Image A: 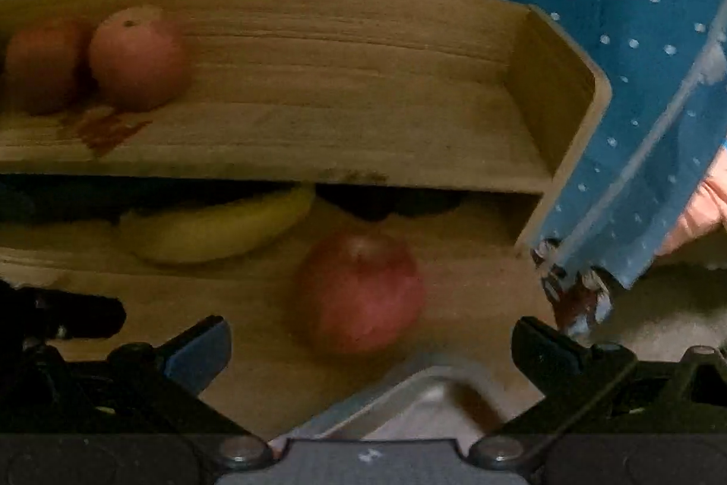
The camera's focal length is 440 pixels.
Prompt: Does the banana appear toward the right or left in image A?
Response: Left.

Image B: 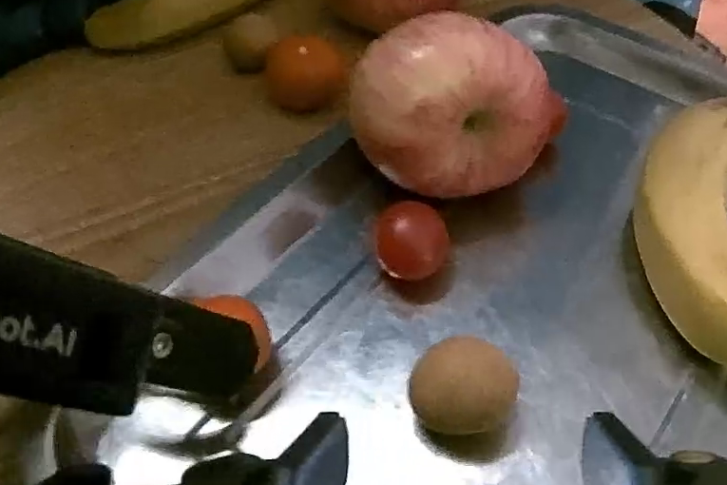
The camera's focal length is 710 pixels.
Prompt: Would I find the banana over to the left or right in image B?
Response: Right.

